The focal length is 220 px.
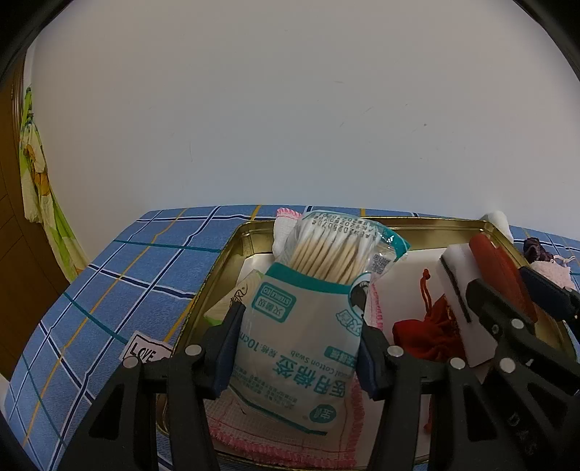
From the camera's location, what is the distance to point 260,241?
229 mm

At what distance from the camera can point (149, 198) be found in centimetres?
41.4

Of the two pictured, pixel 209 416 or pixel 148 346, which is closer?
pixel 209 416

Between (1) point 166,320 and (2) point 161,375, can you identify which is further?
(1) point 166,320

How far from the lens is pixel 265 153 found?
30.8cm

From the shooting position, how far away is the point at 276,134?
28.7cm

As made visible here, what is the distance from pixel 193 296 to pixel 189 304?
11 millimetres

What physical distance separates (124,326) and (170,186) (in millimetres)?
296

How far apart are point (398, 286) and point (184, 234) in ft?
0.99

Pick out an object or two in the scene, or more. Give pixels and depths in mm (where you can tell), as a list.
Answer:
- gold metal tray (232, 261): 205 mm
- pink-edged white cloth (286, 438): 88 mm
- cotton swab bag (308, 326): 88 mm
- blue checked tablecloth (138, 275): 250 mm
- green tissue pack (236, 297)

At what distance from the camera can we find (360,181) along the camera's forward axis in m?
0.30

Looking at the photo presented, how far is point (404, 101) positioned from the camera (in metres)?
0.21

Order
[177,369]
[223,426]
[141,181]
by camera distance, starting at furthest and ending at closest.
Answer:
[141,181], [223,426], [177,369]

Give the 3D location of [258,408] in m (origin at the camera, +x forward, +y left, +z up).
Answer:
(0.077, 0.014, -0.069)

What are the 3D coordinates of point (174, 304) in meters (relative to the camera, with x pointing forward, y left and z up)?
(0.205, 0.122, -0.059)

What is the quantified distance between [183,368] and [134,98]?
476 millimetres

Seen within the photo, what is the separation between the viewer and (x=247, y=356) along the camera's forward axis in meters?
0.09

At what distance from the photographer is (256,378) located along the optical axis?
0.267 ft
